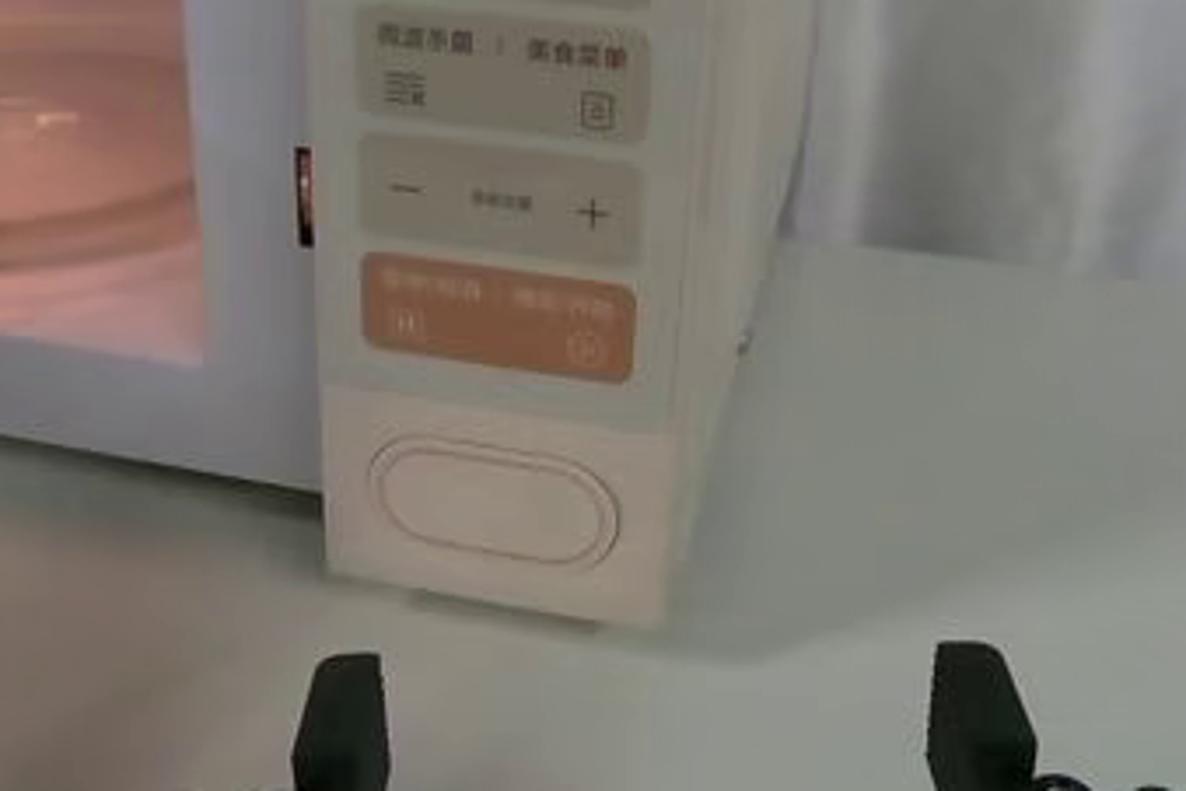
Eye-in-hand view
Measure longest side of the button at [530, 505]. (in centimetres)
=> Approximately 5.6 cm.
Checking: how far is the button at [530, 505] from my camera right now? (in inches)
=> Approximately 12.0 in.
